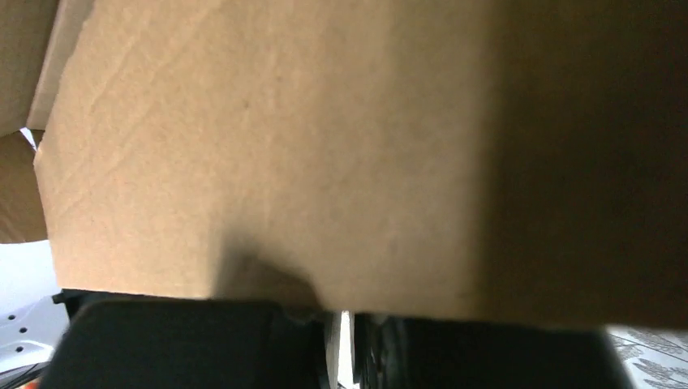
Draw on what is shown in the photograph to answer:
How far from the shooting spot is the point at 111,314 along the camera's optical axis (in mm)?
33

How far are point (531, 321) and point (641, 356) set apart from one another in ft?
0.63

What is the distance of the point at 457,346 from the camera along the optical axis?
31 mm

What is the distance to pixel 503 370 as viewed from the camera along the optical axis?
29 millimetres

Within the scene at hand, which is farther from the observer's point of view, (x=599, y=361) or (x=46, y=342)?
(x=46, y=342)

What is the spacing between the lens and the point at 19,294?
1.235 feet

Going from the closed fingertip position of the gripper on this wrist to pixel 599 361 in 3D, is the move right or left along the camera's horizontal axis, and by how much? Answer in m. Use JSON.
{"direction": "right", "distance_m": 0.023}

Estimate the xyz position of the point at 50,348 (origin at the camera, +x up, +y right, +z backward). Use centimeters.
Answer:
(-16.3, -32.1, -37.6)

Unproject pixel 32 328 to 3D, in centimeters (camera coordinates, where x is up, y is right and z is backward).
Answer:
(-14.0, -33.9, -37.4)

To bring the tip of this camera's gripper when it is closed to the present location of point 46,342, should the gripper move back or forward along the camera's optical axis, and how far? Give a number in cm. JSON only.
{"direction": "forward", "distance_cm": 22.7}

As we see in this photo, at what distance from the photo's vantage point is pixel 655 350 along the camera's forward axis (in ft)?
0.53

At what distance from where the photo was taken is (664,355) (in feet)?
0.52

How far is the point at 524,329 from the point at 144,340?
3.4 centimetres

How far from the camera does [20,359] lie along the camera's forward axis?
1.179 feet

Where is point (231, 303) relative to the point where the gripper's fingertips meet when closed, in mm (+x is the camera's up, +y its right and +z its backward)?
(8, -10, 116)

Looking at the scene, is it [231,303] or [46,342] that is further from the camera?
[46,342]

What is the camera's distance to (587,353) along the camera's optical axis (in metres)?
0.03

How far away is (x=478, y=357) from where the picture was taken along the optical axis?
0.03m

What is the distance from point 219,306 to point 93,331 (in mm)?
11

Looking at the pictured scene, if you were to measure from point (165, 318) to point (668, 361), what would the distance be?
8.51 inches

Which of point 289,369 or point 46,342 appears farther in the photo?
point 46,342

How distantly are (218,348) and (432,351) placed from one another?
0.062ft

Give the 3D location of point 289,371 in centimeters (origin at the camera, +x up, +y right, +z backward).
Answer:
(-2.0, -0.7, -4.0)

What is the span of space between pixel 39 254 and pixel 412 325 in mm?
518

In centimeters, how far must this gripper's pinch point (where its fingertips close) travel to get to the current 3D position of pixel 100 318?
11.9
